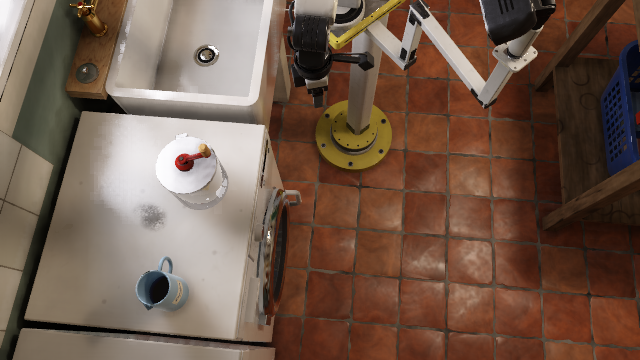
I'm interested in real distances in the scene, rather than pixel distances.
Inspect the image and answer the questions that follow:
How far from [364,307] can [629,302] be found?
111.8 cm

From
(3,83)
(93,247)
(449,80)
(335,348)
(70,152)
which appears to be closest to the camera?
(3,83)

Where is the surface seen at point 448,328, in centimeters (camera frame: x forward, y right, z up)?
(201.6, 53.8, -62.1)

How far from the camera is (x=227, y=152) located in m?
1.376

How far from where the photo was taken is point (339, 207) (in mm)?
2196

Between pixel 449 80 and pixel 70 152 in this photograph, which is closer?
pixel 70 152

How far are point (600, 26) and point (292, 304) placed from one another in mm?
1666

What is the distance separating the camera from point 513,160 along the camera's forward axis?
88.67 inches

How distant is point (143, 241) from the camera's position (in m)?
1.296

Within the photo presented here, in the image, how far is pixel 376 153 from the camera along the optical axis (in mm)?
2230

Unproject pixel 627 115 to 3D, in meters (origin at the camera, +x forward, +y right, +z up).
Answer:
(1.782, 1.137, 0.239)

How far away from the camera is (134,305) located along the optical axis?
1.242 m

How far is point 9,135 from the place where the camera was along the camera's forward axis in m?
1.176

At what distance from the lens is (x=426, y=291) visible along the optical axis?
2.067 m

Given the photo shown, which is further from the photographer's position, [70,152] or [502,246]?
[502,246]

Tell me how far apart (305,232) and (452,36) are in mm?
1268

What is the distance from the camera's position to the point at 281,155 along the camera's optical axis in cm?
228.4

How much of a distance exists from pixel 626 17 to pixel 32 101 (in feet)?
8.927

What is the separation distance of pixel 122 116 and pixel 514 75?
6.113ft

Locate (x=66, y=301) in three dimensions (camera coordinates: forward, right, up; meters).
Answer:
(1.249, -0.657, -0.315)

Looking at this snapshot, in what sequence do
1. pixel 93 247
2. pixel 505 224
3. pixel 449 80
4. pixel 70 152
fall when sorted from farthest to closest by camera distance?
pixel 449 80 > pixel 505 224 > pixel 70 152 > pixel 93 247

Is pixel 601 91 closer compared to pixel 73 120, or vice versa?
pixel 73 120

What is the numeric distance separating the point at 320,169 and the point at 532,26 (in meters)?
1.565
